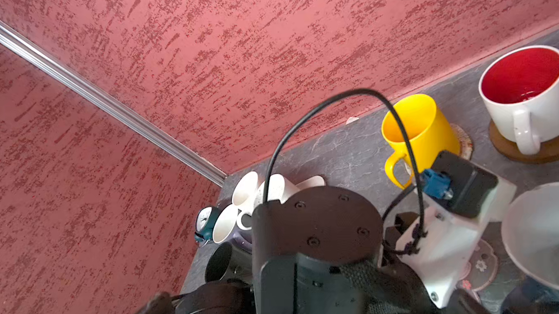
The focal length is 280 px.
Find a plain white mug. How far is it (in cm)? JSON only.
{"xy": [511, 90], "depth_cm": 37.1}
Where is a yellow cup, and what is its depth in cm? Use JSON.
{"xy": [425, 147], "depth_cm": 37.7}
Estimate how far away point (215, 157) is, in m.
0.960
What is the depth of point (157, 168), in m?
0.892
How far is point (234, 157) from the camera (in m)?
0.942
